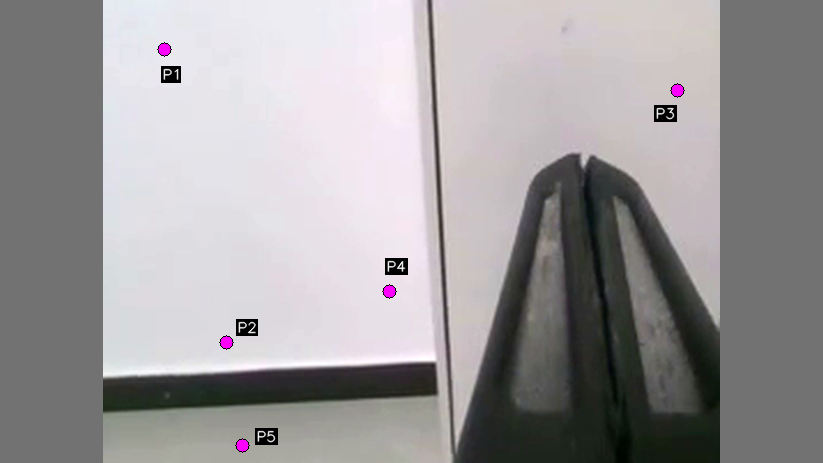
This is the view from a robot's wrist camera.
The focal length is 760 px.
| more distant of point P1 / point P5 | point P5 |
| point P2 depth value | 1137 mm |
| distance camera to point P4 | 1068 mm |
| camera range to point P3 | 519 mm |
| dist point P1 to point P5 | 605 mm |
